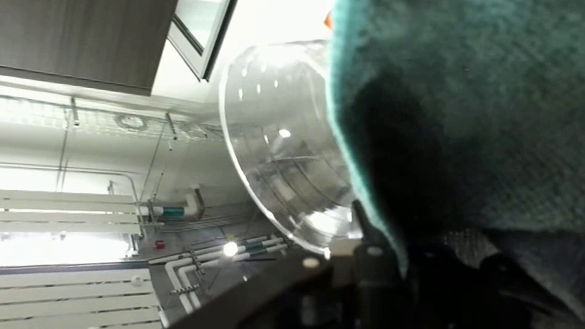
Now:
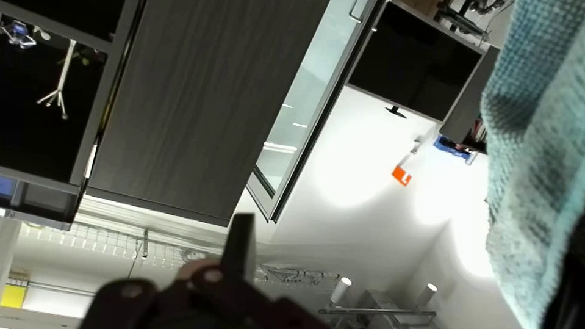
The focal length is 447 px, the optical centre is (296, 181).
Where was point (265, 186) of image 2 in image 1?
[192, 43]
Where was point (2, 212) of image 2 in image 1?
out of view
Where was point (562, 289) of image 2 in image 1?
on the gripper
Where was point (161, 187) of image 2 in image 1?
[74, 60]
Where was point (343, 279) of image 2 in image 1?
[281, 131]
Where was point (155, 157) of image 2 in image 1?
[60, 29]
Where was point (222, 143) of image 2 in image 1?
[130, 9]
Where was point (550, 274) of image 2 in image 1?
moved
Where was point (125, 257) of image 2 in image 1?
[56, 127]
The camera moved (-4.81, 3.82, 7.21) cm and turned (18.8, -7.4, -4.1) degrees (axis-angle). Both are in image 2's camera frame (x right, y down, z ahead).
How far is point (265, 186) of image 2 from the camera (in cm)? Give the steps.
Match in image 1: (192, 43)
Lens distortion: small
With the camera's turn undone = (192, 43) rotated by (-18.8, 7.4, 4.1) degrees = (259, 191)
Disparity in x = 259 - 265 = -6 px, too small to triangulate
Depth ≈ 433.7 cm
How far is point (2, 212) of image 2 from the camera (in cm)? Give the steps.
Match in image 1: out of view, so can't triangulate
Depth ≈ 111.7 cm
